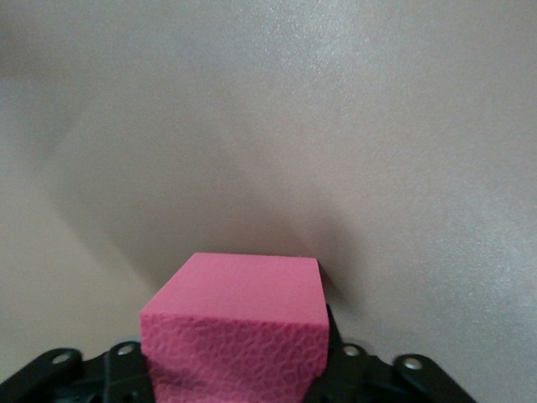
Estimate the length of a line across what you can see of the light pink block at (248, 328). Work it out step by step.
Actual size ≈ 6.1 cm
Opposite edges: (141, 328), (328, 328)
Size in the image = 328 - 141 = 187 px
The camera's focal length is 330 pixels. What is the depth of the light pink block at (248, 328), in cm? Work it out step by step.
Depth = focal length * actual size / size in the image = 330 * 6.1 / 187 = 10.8 cm
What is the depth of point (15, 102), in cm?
17.7
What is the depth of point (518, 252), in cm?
13.4
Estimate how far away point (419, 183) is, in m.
0.138
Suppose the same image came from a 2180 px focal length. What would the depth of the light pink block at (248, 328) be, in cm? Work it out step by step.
Depth = focal length * actual size / size in the image = 2180 * 6.1 / 187 = 71.1 cm
